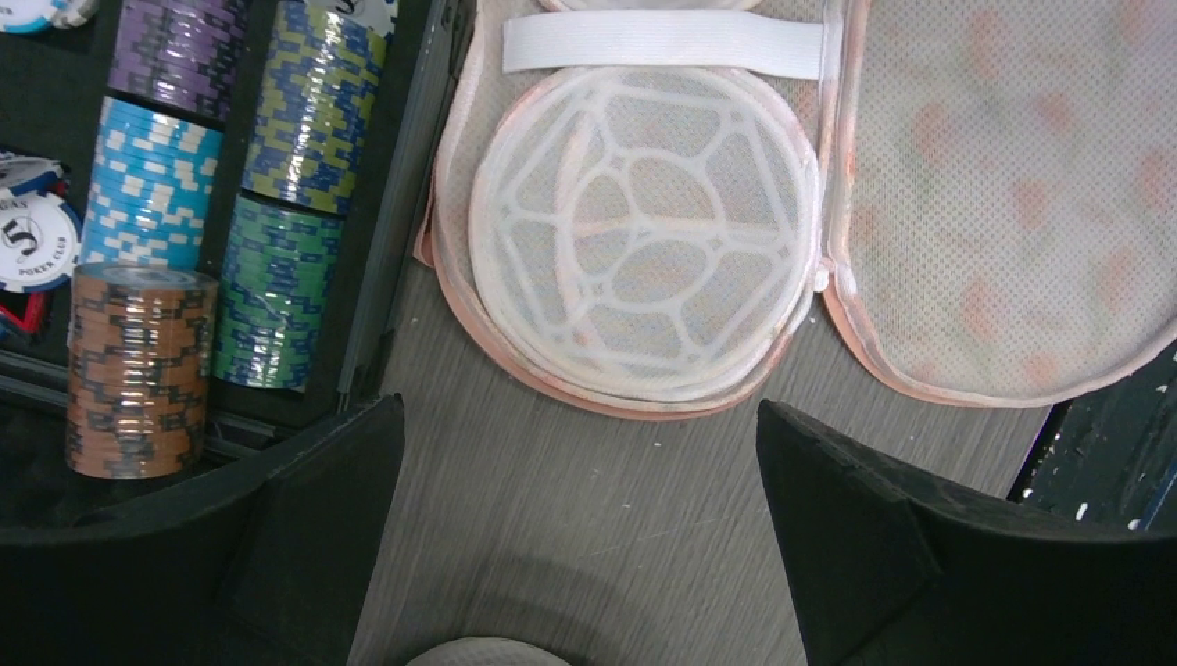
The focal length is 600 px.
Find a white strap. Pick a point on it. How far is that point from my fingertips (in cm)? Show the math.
Where the fingertips would meet: at (578, 408), depth ≈ 14.9 cm
White strap: at (676, 38), depth ≈ 24.2 cm
Ahead = object depth - fingertip depth = 24.2 - 14.9 = 9.3 cm
Right of the fingertips ≈ 3.8 cm
Down from the fingertips ≈ -13.9 cm
Straight-line distance = √(ahead² + right² + down²) = √(9.3² + 3.8² + (-13.9)²) = 17.2 cm
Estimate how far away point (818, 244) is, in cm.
26.2
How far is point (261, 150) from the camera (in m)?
0.209
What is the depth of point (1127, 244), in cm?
27.9
